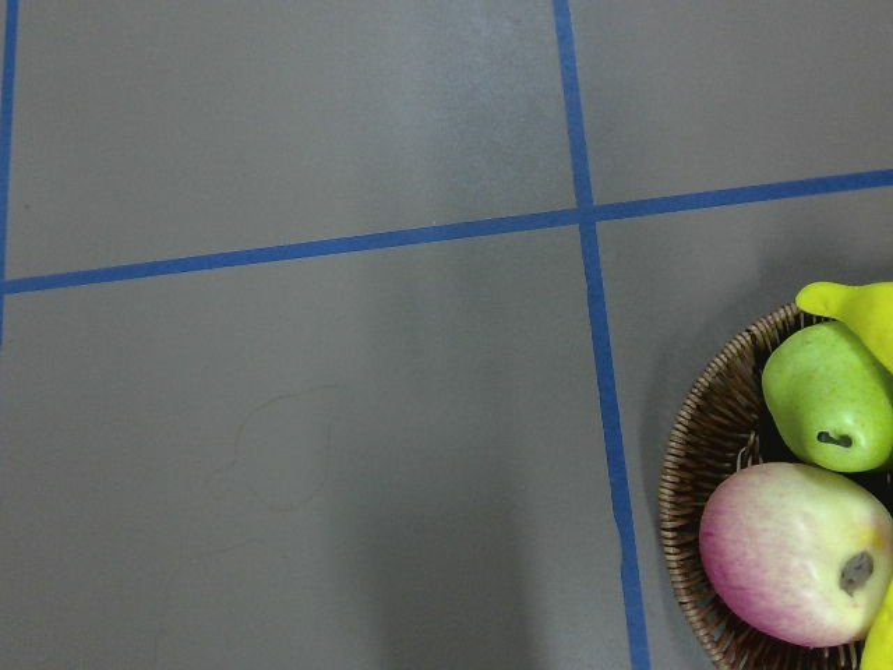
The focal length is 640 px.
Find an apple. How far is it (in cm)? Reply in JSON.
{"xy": [796, 538], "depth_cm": 27.5}
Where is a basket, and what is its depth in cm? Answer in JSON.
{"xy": [723, 433], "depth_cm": 34.6}
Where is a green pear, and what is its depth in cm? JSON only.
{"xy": [826, 387], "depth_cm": 28.1}
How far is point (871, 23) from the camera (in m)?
0.385
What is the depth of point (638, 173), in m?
0.392
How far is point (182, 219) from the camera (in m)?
0.433
